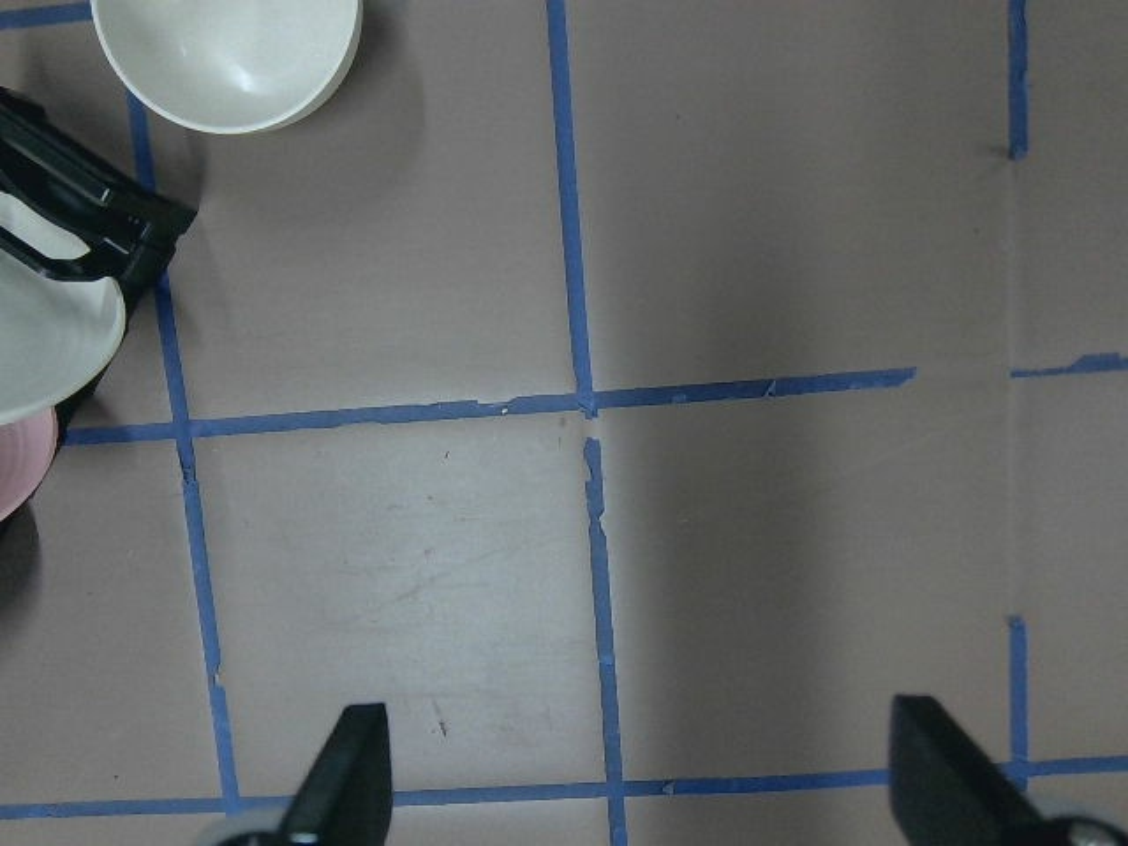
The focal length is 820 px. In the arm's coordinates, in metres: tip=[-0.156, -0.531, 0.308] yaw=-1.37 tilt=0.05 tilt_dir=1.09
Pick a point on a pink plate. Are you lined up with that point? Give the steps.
Pink plate: at (25, 439)
Spot straight below the gripper: (616, 480)
Error right in the picture ≈ -0.317 m
Error up in the picture ≈ 0.035 m
Picture right, in the arm's axes = (cos(yaw), sin(yaw)) = (cos(-1.37), sin(-1.37)) = (0.199, -0.980)
Picture up, in the arm's axes = (-sin(yaw), cos(yaw)) = (0.980, 0.199)
Move = error right * picture right + error up * picture up = -0.317 * (0.199, -0.980) + 0.035 * (0.980, 0.199) = (-0.029, 0.318) m
Goal = tip + move = (-0.156, -0.531) + (-0.029, 0.318) = (-0.185, -0.213) m
Distance to move = sqrt((-0.029)^2 + 0.318^2) = 0.319 m
Lined up (within 0.02 m)? 0.319 >= 0.02, so no
